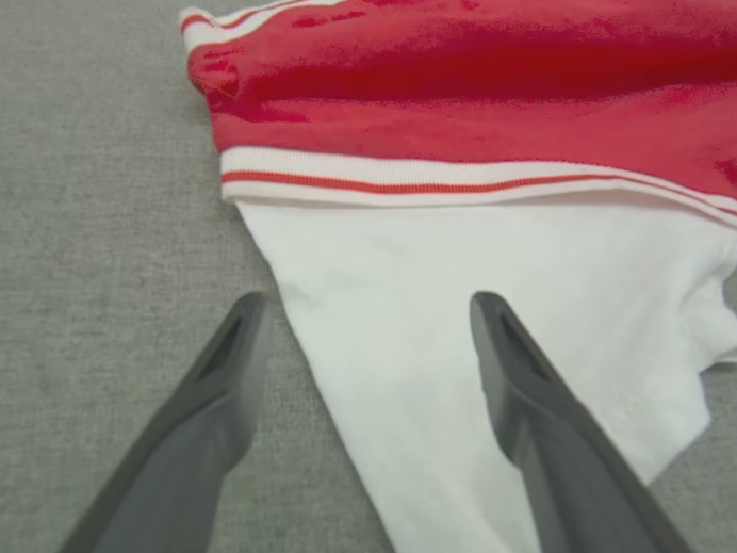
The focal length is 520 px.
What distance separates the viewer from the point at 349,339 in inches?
5.05

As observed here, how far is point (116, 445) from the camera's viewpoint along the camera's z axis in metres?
0.112

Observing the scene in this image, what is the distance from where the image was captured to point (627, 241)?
0.151 meters

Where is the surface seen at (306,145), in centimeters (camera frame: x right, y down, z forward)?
(-2.0, -4.2, 16.5)

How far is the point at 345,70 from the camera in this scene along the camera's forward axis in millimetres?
179

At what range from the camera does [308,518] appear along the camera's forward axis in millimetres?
108

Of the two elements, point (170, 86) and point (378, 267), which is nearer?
point (378, 267)

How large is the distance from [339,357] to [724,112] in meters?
0.190

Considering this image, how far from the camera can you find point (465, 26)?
179 mm

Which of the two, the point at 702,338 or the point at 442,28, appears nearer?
the point at 702,338

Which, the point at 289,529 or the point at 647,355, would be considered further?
the point at 647,355

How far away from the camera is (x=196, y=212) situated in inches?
6.13

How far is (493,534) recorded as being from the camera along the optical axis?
0.105 metres

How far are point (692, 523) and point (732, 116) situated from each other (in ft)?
0.534

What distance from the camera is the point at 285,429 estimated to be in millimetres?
118

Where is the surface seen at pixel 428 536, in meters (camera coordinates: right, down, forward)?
(0.013, 0.056, 0.105)

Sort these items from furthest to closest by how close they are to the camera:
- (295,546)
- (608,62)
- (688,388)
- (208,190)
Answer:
1. (608,62)
2. (208,190)
3. (688,388)
4. (295,546)

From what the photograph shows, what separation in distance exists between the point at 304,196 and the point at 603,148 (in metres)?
0.109

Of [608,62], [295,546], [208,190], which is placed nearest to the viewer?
[295,546]

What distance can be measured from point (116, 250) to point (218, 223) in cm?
2.9

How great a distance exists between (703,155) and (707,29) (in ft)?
0.192

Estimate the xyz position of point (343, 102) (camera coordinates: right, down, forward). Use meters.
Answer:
(-0.009, -0.062, 0.185)
